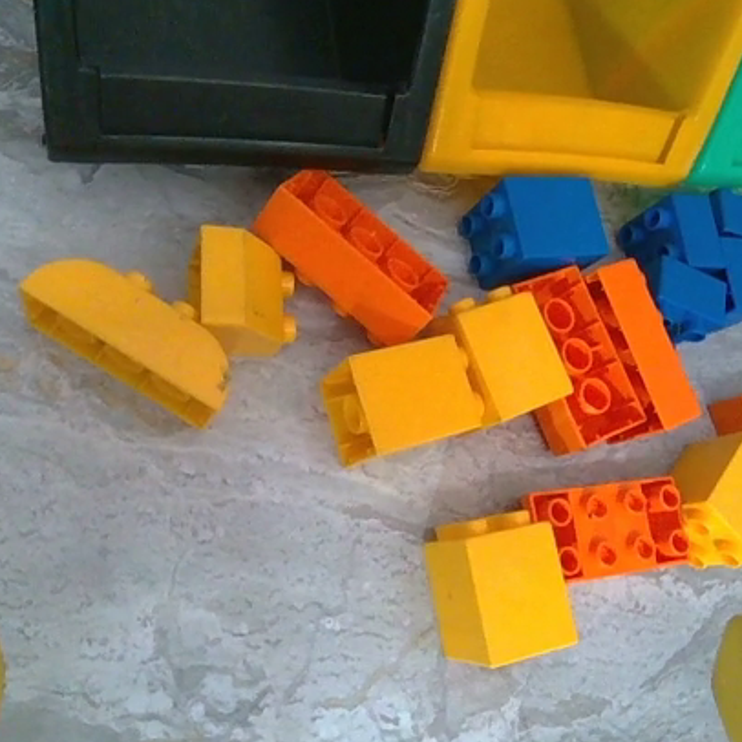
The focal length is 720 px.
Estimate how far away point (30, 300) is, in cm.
20.9
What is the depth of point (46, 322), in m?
0.217
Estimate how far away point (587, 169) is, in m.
0.271
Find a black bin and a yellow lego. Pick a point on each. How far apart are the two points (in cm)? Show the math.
Black bin: at (229, 39), depth ~ 26.6 cm
Yellow lego: at (498, 587), depth ~ 21.7 cm
Difference across the image ~ 21.1 cm
Depth difference = 26.6 - 21.7 = 4.9 cm
Distance = sqrt(difference across the image**2 + depth difference**2) = sqrt(21.1**2 + 4.9**2) = 21.7 cm
